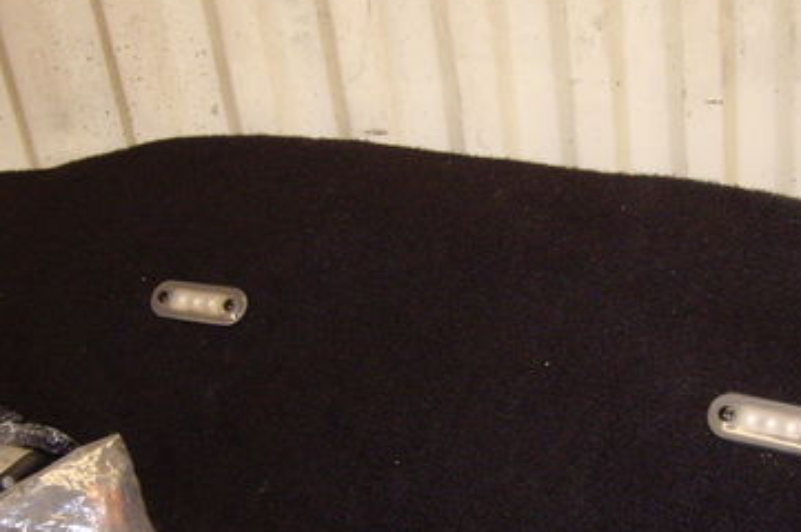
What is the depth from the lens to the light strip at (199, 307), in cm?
113.8
